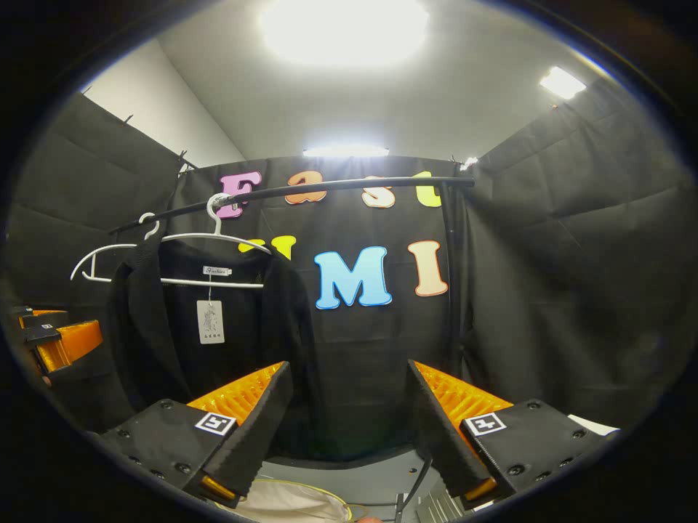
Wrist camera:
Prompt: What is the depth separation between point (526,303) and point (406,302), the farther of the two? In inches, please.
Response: 13 inches

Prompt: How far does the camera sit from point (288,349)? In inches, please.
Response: 15 inches

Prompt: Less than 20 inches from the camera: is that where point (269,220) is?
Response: no

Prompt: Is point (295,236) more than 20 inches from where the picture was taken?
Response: yes

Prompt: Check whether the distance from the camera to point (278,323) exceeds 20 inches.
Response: no

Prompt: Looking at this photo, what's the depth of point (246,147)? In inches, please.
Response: 103 inches

